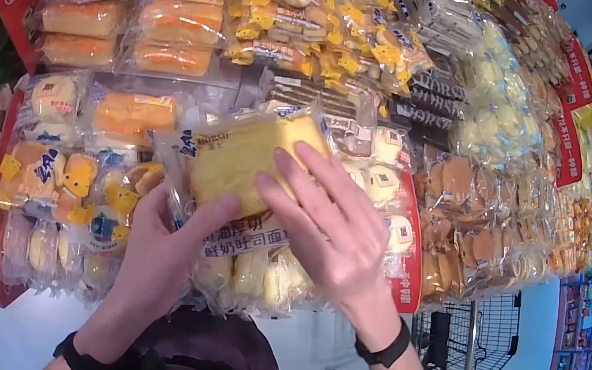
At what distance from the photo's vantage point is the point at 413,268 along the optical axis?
47.4cm

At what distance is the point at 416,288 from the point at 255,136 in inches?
14.59

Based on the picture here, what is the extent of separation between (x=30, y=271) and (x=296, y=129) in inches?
13.50

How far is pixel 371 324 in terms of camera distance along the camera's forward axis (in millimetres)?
283

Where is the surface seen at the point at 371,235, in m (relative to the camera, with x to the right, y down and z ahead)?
(0.055, 0.035, 0.226)

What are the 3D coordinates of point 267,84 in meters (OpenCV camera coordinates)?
(-0.035, -0.131, 0.403)

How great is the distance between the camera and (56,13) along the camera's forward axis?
0.242m

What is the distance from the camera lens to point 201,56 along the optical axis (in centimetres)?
35.3

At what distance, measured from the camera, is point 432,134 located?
0.531 m

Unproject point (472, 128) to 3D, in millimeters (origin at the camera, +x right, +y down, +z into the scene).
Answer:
(309, -98, 488)

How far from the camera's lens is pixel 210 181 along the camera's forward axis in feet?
0.729

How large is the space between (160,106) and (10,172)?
0.182 m

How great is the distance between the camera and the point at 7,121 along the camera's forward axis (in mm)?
251

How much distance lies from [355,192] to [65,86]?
32.1 centimetres

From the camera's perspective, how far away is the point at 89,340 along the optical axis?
0.643 ft

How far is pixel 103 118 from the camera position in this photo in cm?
29.3

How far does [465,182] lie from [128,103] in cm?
49.5

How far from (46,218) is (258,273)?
0.273m
